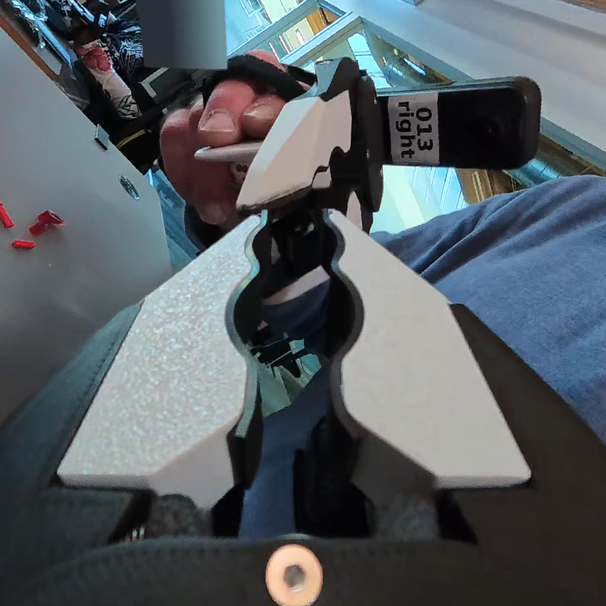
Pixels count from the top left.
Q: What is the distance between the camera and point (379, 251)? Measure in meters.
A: 0.110
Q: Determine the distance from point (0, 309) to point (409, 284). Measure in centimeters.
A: 24.1
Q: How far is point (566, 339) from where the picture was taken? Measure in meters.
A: 0.281
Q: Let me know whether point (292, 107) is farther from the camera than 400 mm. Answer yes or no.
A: no
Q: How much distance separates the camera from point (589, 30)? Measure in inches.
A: 99.4
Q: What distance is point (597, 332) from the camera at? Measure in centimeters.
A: 27.3
